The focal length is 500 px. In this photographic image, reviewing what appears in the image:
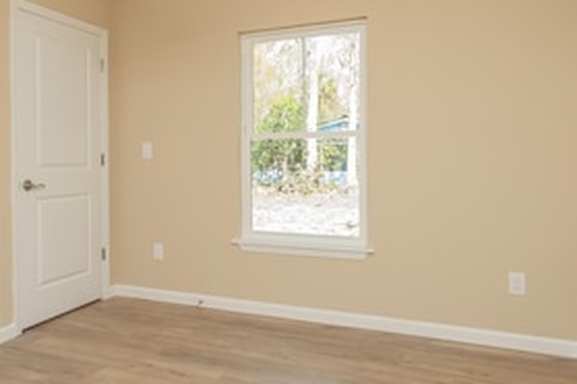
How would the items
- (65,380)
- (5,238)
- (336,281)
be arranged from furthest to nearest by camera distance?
(336,281), (5,238), (65,380)

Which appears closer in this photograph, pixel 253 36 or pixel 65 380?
pixel 65 380

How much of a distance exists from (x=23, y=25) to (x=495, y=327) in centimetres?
348

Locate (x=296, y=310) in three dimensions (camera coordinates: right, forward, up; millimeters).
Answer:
(8, 3645, -806)

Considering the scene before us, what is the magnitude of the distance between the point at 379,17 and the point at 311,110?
0.75 metres

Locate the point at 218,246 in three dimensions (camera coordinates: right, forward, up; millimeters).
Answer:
(-571, 3797, -395)

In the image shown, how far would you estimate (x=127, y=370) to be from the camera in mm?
2688

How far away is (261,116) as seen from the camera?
3699 mm

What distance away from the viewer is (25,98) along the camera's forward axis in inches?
121

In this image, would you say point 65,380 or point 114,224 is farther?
point 114,224

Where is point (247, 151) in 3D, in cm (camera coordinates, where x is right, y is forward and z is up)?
(-35, 371, 31)

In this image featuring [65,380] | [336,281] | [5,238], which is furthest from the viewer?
[336,281]

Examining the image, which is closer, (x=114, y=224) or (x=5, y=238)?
(x=5, y=238)

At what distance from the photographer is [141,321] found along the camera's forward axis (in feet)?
11.4

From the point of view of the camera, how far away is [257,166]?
3740mm

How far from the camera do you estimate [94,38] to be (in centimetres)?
367

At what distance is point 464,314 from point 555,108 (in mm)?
1322

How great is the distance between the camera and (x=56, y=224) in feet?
11.2

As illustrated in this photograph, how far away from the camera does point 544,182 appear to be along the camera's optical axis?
10.3ft

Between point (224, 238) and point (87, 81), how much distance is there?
1.60 meters

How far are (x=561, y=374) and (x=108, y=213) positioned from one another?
10.2 feet

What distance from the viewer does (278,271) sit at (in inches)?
145

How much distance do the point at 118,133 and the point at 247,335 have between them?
1902 mm
